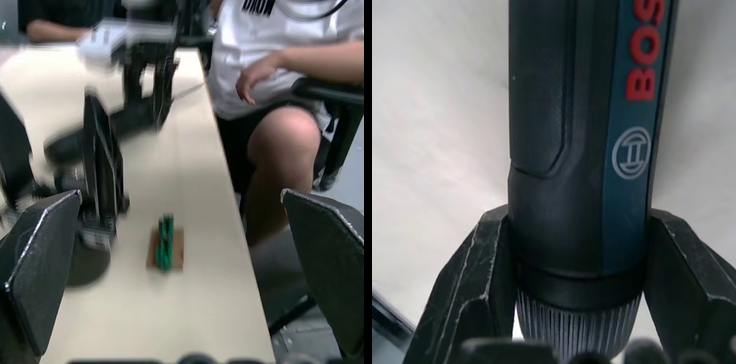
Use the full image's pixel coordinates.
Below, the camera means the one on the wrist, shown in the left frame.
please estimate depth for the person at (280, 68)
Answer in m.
The camera is 0.768 m from the person at (280, 68).

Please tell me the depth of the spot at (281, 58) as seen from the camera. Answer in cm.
74.7 cm or so.

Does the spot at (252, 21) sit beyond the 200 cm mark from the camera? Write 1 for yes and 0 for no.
0

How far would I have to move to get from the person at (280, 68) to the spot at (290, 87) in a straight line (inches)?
Just about 3.8 in.

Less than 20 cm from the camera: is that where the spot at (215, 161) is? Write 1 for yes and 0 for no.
0

